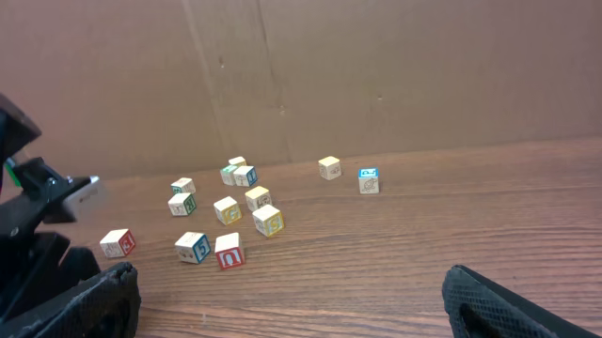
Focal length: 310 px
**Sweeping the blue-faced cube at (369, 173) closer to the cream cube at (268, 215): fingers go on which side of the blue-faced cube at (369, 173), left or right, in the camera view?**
right

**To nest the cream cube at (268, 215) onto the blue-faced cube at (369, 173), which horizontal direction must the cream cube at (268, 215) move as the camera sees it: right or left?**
right

